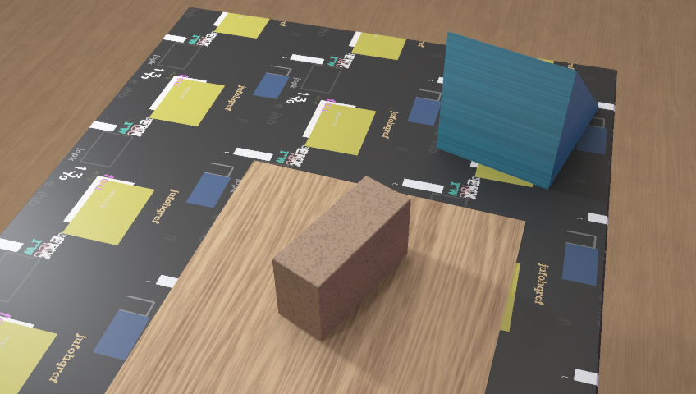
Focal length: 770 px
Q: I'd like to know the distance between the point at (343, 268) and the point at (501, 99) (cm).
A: 24.6
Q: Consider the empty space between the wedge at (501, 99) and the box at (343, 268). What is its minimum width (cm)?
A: 14.5
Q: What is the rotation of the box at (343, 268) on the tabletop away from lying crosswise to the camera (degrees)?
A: 52
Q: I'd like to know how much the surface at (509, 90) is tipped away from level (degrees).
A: 90
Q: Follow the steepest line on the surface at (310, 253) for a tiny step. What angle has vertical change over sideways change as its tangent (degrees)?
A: 0
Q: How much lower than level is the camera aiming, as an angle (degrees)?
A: 44
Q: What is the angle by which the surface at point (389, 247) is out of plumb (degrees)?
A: 0
